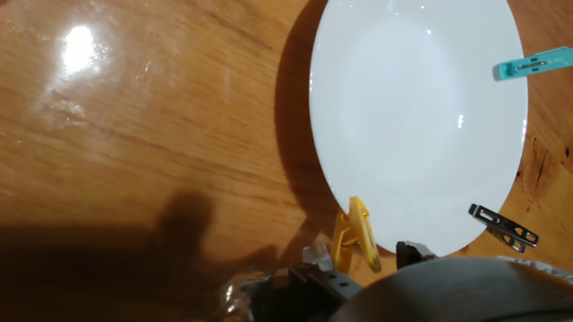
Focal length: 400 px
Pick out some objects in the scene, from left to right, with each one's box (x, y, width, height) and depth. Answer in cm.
white oval plate: [310, 0, 217, 256], 29.1 cm
yellow clothespin: [331, 197, 50, 77], 21.5 cm
teal clothespin: [497, 47, 76, 33], 29.5 cm

